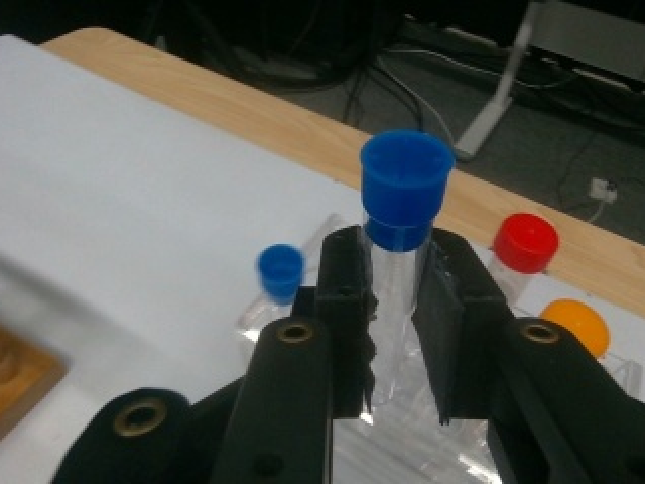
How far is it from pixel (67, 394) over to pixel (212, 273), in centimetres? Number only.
10.1

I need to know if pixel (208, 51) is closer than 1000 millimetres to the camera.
Nope.

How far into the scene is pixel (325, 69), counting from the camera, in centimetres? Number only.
159.9

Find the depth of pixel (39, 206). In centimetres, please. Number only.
32.0

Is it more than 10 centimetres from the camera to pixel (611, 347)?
Yep.

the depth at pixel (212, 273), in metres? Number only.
0.289

